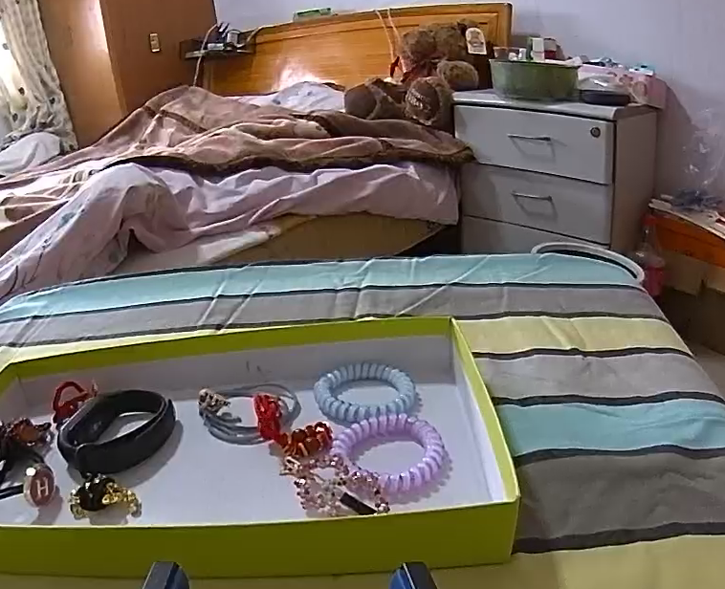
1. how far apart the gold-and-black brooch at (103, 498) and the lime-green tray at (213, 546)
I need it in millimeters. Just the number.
75
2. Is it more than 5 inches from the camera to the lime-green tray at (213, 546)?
yes
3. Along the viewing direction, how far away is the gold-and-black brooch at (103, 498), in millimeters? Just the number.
235
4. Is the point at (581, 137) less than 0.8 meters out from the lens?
no
